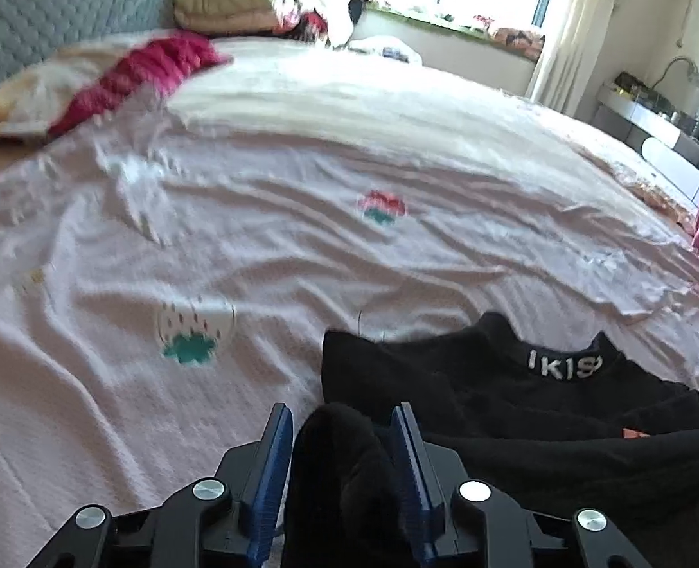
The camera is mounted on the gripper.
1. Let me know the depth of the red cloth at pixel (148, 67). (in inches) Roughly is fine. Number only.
25
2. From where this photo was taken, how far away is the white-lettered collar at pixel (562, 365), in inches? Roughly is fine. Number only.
12
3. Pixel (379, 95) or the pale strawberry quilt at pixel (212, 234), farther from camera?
pixel (379, 95)
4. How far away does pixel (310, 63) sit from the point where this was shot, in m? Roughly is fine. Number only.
1.07
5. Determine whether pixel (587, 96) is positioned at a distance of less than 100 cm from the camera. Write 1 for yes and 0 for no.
0
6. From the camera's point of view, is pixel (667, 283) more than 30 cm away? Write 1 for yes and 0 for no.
1
